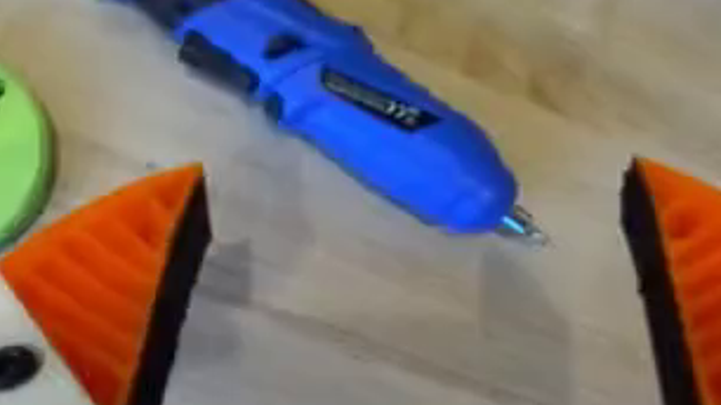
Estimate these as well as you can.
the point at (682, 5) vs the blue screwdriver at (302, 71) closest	the blue screwdriver at (302, 71)
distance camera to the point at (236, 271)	37 cm
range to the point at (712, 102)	43 cm
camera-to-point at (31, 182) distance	34 cm
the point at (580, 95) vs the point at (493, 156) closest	the point at (493, 156)
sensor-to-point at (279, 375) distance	36 cm
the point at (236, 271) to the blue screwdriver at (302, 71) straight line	9 cm
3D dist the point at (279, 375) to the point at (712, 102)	25 cm
